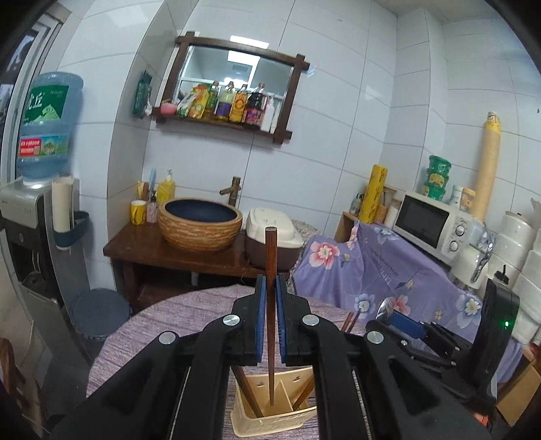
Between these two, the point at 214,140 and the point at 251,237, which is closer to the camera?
the point at 251,237

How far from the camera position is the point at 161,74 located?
760 mm

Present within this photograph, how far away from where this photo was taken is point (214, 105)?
2.901ft

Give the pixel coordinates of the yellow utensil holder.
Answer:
[270,416]

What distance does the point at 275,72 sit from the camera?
940mm

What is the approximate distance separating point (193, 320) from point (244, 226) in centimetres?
74.5

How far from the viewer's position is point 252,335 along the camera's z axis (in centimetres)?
7.3

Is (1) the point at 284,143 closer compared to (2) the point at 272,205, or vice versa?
(1) the point at 284,143

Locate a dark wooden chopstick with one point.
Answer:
[270, 257]

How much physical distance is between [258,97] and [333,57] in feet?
2.08

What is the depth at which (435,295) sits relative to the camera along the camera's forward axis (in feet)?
1.96

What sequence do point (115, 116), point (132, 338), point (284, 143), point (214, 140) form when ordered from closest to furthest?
point (132, 338) → point (115, 116) → point (214, 140) → point (284, 143)

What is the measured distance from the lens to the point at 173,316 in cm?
45.8

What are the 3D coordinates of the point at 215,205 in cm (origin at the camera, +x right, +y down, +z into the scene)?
(-28.2, -11.2, 102.6)

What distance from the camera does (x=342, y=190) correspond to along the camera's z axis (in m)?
1.29

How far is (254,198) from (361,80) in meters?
1.08

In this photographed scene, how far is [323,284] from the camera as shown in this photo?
0.84 meters

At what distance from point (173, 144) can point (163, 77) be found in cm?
41.4

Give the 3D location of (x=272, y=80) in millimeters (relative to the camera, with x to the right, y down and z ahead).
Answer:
(7, -828, 959)
